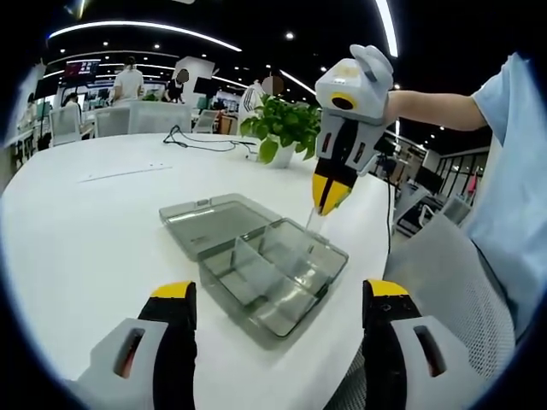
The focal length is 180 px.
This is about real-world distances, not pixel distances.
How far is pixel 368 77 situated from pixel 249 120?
23.32 inches

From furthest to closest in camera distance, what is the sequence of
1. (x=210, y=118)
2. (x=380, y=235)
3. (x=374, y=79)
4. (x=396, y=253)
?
(x=210, y=118), (x=380, y=235), (x=396, y=253), (x=374, y=79)

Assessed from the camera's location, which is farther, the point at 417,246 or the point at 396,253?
the point at 396,253

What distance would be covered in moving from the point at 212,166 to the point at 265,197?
224 mm

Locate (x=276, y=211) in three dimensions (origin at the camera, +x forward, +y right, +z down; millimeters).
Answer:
(395, -4, 16)

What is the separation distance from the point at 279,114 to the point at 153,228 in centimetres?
59.8

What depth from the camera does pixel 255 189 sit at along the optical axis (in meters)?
0.472

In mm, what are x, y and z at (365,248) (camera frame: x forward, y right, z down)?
(352, 189, 98)

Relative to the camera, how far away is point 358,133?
18.2 cm

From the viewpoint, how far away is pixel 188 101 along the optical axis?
3.098 m

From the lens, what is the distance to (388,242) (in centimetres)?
41.2

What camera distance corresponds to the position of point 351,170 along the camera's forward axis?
19.1cm

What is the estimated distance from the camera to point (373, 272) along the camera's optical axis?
28.3 centimetres

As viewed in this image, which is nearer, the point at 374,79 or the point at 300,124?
the point at 374,79

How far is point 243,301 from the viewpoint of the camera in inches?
7.02

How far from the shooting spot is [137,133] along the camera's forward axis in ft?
2.414

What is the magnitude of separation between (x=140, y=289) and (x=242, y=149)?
85.8 cm

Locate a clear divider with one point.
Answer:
[309,219]
